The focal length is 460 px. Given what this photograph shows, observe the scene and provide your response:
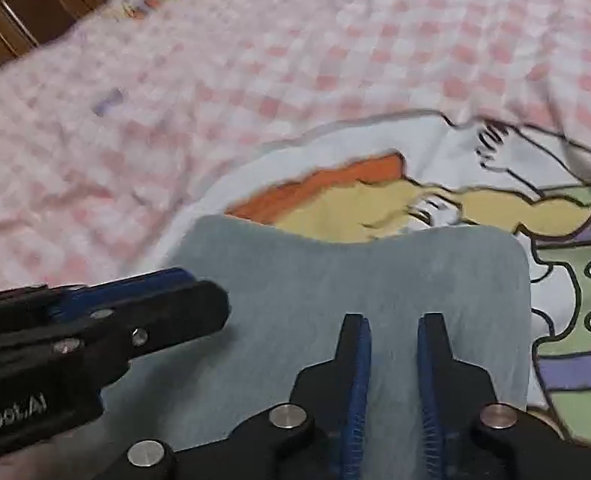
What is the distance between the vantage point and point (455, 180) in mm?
241

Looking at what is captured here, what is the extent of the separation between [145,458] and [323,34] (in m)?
0.394

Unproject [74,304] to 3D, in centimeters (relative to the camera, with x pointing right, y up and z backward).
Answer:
(-8.4, -2.4, -15.8)

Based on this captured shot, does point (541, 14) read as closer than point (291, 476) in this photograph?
No

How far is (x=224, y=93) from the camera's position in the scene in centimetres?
38.5

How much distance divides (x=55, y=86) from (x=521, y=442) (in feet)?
2.372

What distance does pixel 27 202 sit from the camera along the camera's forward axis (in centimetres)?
43.5

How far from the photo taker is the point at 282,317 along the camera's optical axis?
162 mm

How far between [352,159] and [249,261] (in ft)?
0.412

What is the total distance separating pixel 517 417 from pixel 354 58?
33.4 centimetres

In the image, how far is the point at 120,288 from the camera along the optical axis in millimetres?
166

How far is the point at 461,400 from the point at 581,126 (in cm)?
19.3

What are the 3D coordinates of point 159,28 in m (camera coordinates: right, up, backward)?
(-0.215, 0.303, -0.616)

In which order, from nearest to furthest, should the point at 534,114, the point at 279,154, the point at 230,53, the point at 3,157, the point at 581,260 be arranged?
the point at 581,260 → the point at 534,114 → the point at 279,154 → the point at 230,53 → the point at 3,157

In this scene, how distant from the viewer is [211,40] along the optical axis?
50.5cm

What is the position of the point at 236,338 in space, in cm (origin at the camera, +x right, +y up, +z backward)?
(-2.2, -3.6, -16.4)

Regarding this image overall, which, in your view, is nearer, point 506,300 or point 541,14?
point 506,300

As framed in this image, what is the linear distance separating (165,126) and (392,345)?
1.079 ft

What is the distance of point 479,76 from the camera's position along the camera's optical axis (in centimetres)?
28.1

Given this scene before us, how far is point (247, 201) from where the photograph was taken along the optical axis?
287 millimetres

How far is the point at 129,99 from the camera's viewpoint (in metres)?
0.458

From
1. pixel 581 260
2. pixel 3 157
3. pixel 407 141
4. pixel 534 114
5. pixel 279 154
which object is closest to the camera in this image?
pixel 581 260

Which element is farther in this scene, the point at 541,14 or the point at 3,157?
the point at 3,157
